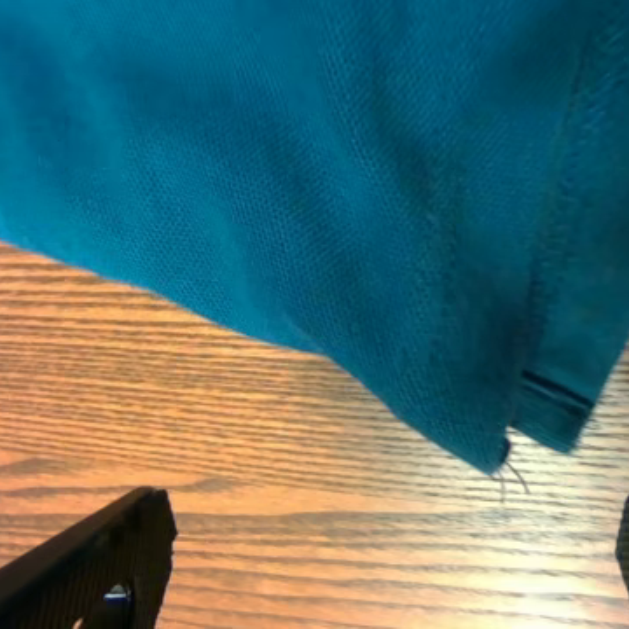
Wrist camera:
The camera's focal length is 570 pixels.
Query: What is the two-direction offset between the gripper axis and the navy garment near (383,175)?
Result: Left: 0.2 centimetres, then up: 5.0 centimetres.
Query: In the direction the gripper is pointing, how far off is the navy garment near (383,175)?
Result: 3.4 centimetres.
